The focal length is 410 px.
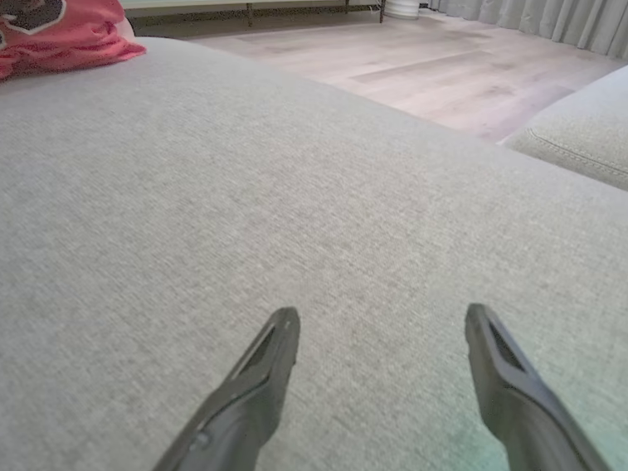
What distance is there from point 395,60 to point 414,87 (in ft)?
1.353

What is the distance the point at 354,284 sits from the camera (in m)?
0.143

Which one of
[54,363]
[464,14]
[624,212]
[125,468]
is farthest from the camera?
[464,14]

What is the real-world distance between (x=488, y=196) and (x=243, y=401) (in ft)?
0.562

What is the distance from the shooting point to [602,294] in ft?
0.460

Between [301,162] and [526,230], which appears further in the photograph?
[301,162]

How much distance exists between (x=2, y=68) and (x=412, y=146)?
28.8 centimetres

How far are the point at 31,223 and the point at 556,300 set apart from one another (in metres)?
0.204

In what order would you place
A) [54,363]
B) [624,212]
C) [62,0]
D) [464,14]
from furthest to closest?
[464,14] > [62,0] > [624,212] > [54,363]

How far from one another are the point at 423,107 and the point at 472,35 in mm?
1652

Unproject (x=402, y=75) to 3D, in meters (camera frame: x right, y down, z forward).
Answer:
(0.397, -0.704, 1.862)

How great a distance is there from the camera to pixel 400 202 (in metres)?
0.192

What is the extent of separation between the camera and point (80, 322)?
0.135 metres

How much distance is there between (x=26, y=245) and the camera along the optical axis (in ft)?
0.548

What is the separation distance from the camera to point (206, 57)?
1.371 feet

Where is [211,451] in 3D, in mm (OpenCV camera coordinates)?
(-17, 35, 66)

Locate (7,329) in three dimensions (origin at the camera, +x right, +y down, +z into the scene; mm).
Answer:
(-93, 29, 134)

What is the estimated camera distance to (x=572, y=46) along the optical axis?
2.908 m

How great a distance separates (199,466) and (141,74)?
0.347 metres

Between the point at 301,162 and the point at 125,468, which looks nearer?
the point at 125,468

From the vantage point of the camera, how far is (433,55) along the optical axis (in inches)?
87.29

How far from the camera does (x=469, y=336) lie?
9.4 cm

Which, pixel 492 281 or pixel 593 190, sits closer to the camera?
pixel 492 281
